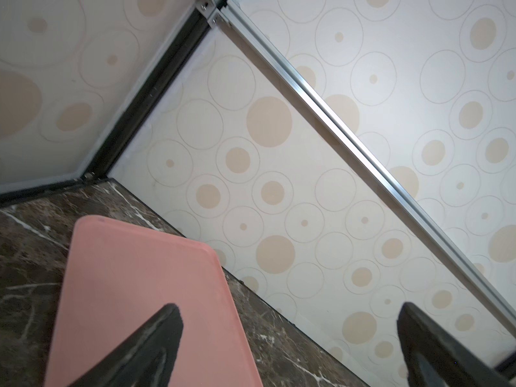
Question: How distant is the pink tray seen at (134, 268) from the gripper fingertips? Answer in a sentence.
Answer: The gap between the jaw tips and the pink tray is about 36.9 cm.

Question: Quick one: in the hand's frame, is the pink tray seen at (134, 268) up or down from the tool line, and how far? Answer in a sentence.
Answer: The gripper's vertical error to the pink tray seen at (134, 268), expressed in its own frame, is 17.5 cm down.

